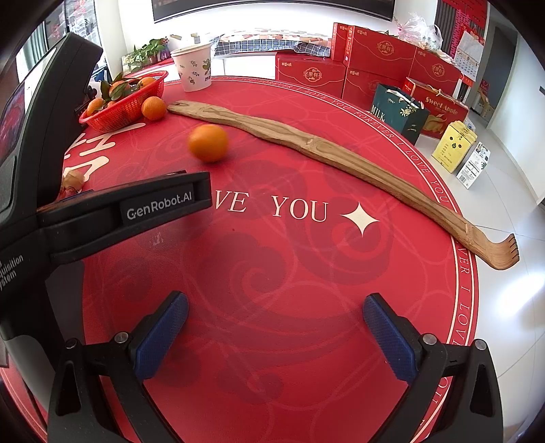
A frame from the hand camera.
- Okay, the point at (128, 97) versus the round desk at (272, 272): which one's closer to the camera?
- The round desk at (272, 272)
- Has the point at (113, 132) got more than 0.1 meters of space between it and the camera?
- Yes
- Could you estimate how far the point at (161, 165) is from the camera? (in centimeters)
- 17.6 centimeters
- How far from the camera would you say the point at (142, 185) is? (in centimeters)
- 7.2 centimeters
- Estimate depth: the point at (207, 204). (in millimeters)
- 106 millimeters
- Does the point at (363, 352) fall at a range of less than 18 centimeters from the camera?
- Yes
